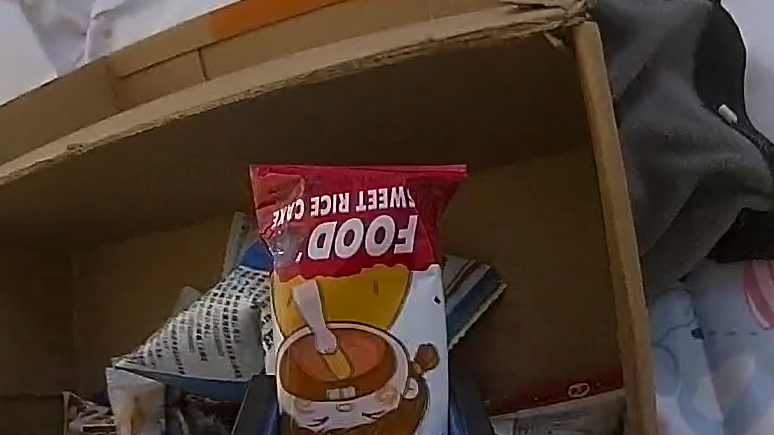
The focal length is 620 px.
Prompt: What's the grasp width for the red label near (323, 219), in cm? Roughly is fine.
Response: 2cm

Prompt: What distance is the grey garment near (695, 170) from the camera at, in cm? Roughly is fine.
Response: 20cm

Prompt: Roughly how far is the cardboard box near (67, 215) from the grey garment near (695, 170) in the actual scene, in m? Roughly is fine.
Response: 0.25m

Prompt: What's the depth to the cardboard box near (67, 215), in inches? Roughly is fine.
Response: 10in

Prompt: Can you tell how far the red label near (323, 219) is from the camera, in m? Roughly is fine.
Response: 0.11m

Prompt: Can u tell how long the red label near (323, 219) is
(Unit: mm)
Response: 33mm

